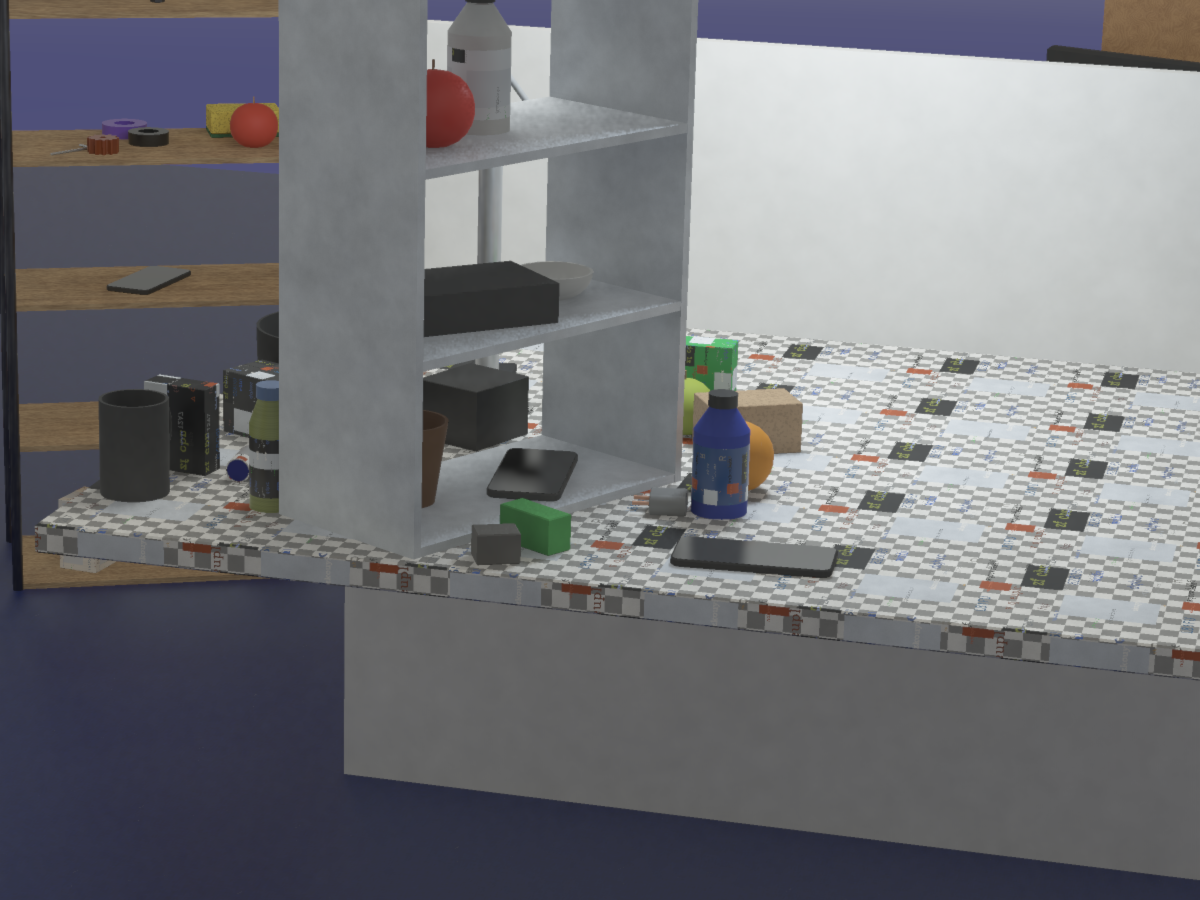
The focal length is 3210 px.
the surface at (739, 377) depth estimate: 3.76 m
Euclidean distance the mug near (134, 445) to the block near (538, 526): 0.43 m
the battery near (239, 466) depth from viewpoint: 3.30 m
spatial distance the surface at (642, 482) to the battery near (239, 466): 0.42 m
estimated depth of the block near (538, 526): 3.10 m
